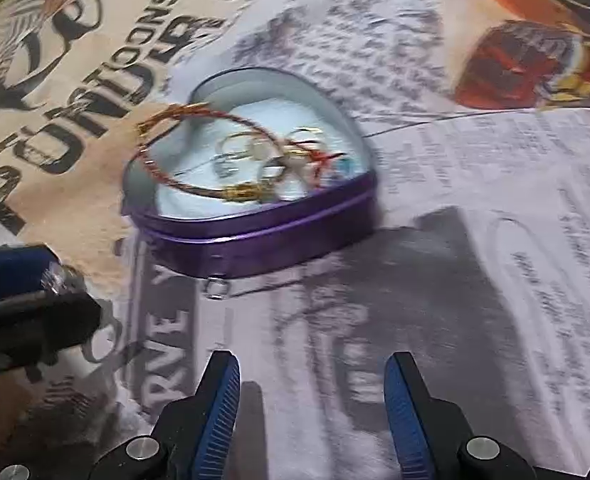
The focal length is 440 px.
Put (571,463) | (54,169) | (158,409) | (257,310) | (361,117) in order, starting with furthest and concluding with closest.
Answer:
1. (361,117)
2. (54,169)
3. (257,310)
4. (158,409)
5. (571,463)

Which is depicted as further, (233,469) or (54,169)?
(54,169)

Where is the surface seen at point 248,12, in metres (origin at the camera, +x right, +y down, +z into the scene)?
(-0.030, -0.143, 0.250)

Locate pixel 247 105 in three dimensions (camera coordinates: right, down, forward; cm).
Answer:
(-2.4, -6.8, 21.5)

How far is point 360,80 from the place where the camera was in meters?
0.23

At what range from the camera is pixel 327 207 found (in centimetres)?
15.8

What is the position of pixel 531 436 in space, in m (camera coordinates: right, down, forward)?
(0.074, 0.061, 0.113)

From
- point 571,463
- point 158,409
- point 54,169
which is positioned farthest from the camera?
point 54,169

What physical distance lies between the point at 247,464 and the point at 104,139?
6.66 inches

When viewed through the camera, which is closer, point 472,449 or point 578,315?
point 472,449

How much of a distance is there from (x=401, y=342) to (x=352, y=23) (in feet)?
0.65

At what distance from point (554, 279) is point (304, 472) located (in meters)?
0.12

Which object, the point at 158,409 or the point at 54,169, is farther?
the point at 54,169

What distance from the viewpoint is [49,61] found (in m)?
0.26

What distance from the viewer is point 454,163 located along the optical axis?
0.20 metres

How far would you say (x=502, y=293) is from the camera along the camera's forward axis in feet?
0.49

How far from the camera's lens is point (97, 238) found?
18.3 cm

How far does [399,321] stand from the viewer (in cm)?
14.7

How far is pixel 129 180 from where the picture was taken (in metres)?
0.17

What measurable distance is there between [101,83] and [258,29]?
9.6 centimetres

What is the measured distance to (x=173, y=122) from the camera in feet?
0.60

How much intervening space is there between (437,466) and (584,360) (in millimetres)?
93

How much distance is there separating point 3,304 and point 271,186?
104mm
